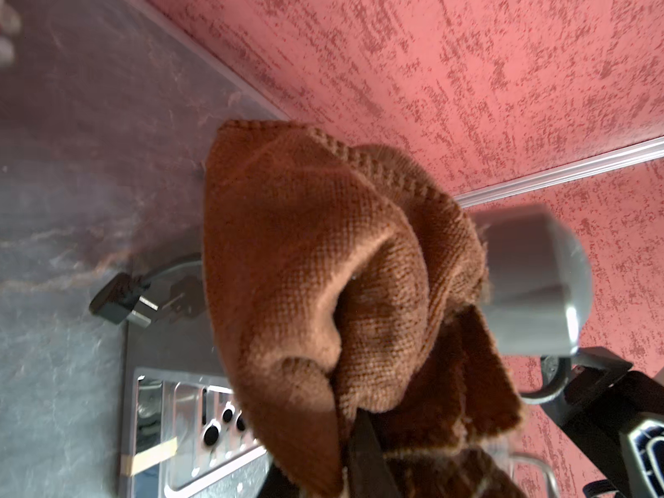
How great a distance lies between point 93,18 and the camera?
27.0cm

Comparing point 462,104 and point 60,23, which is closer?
point 60,23

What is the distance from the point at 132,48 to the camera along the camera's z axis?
297 mm

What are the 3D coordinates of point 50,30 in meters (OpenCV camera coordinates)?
(-0.250, -0.182, 0.241)

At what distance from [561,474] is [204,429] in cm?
84.5

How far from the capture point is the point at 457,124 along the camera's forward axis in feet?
1.858

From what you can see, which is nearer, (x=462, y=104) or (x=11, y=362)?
(x=11, y=362)

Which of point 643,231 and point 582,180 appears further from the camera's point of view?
point 582,180

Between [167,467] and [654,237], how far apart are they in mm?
998

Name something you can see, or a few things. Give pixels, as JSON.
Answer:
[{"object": "brown cloth", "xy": [319, 280]}]

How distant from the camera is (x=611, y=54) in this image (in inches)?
16.76

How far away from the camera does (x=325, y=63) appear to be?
425 millimetres

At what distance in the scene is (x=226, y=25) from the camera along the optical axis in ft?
1.208

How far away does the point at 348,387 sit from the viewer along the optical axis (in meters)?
0.069

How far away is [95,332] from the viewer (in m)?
0.234

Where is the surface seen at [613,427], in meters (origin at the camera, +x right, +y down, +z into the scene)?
(0.201, 0.119, 0.203)

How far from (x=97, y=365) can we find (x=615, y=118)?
0.908 metres

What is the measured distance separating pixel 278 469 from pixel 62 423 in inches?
9.98
